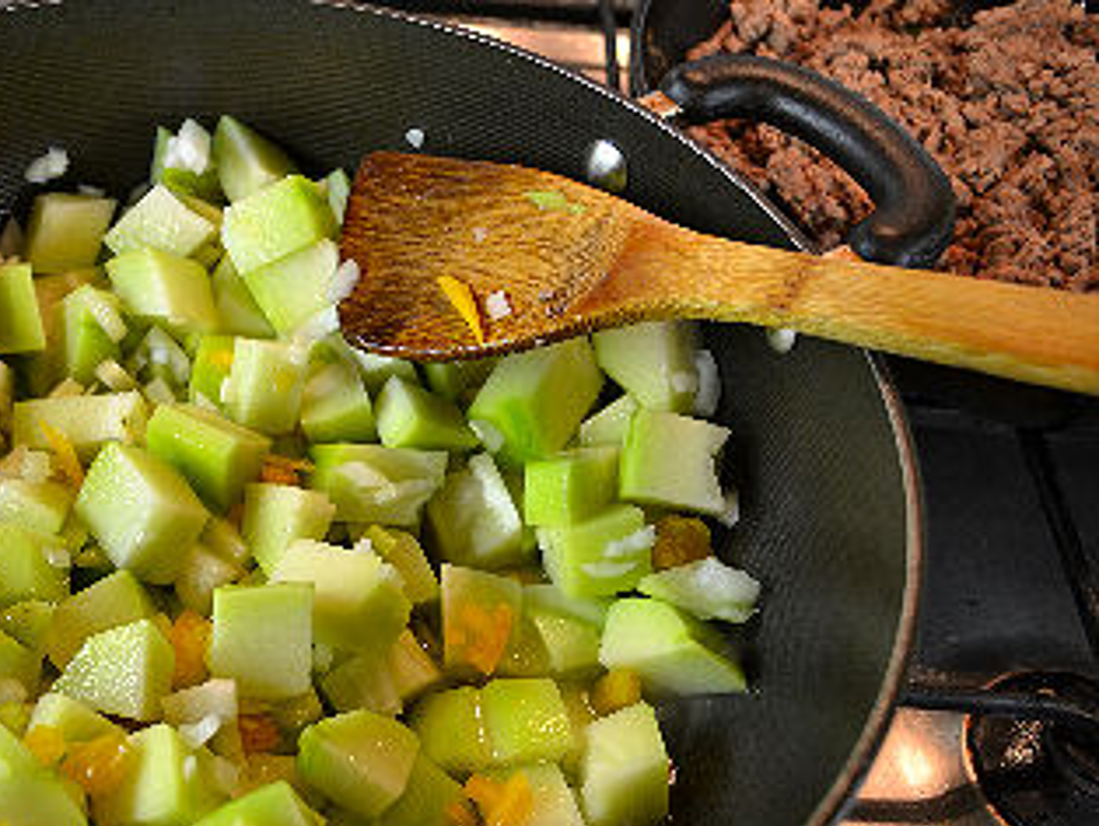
At what distance from the camera does the black pan handle seen at (838, 138) appear?
551 mm
